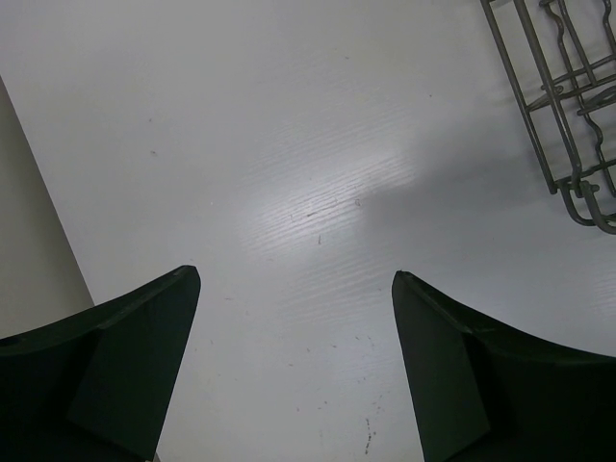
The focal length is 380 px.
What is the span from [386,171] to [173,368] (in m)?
0.251

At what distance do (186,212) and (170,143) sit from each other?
0.071m

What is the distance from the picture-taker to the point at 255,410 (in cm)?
40.5

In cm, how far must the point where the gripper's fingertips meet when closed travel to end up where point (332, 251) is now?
20.5

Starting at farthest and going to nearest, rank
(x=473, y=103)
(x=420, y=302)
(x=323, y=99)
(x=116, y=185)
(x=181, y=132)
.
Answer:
(x=116, y=185)
(x=181, y=132)
(x=323, y=99)
(x=473, y=103)
(x=420, y=302)

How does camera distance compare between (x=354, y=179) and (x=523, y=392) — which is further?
(x=354, y=179)

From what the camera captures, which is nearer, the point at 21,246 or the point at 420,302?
the point at 420,302

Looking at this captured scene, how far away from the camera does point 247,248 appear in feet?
1.233

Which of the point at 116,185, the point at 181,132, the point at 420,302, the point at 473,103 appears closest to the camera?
the point at 420,302

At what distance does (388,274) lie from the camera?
341 mm

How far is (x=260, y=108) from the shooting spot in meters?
0.349

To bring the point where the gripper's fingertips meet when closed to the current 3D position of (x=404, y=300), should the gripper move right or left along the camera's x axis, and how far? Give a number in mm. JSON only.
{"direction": "right", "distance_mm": 39}

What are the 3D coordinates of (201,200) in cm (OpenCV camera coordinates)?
(-10.7, -3.4, 38.2)

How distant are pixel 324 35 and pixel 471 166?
0.545ft

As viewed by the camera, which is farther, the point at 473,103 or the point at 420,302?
the point at 473,103

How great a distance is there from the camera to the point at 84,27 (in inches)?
15.34

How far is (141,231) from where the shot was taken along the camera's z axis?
0.409 meters

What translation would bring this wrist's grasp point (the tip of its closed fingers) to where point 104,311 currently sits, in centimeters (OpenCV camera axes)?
(-4.6, 0.3, -5.3)

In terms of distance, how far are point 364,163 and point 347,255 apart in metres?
0.085

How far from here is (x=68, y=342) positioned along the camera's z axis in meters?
0.074

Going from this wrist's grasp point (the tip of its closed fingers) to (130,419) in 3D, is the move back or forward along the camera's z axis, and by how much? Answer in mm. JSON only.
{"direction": "back", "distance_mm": 54}

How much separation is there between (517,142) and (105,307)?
30.8cm

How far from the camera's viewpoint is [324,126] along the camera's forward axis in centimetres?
33.5

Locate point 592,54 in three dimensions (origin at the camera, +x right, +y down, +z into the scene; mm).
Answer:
(206, -131, 272)

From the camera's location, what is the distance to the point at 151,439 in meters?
0.109

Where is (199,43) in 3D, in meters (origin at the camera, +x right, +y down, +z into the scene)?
(-0.103, -0.181, 0.356)

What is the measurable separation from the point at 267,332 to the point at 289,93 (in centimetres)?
23.2
